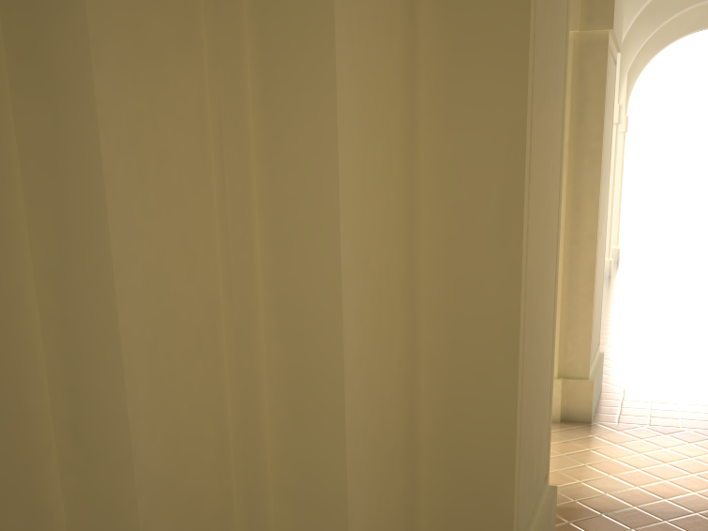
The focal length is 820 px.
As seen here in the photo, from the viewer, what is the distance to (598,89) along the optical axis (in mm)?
7698

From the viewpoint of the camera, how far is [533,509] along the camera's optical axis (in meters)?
4.44

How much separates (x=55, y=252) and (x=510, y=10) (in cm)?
213

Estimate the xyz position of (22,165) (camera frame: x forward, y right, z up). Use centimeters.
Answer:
(226, -86, 25)

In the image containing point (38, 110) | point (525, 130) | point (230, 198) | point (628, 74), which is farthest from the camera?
point (628, 74)

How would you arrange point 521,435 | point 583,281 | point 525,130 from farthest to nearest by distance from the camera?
point 583,281 → point 521,435 → point 525,130

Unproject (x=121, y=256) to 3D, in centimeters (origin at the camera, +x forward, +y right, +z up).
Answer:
(223, -61, 2)

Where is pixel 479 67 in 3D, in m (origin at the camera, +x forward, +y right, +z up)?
(3.58, 0.52, 0.80)

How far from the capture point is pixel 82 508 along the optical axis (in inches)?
91.8

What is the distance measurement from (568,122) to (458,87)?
440cm

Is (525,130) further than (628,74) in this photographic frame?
No

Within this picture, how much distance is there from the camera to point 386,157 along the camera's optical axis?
3239 mm

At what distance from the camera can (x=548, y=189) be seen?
427 cm

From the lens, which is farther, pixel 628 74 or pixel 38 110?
pixel 628 74

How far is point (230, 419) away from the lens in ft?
9.09

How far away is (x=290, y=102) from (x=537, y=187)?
1.54 m

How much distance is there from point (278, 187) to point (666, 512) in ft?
13.8

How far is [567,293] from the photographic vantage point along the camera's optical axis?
26.0 ft

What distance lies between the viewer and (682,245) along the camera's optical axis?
2971 centimetres

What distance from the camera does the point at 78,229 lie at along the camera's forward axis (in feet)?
7.30

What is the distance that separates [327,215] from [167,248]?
23.2 inches

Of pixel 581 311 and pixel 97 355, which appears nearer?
pixel 97 355

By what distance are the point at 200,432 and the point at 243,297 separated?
0.48 m
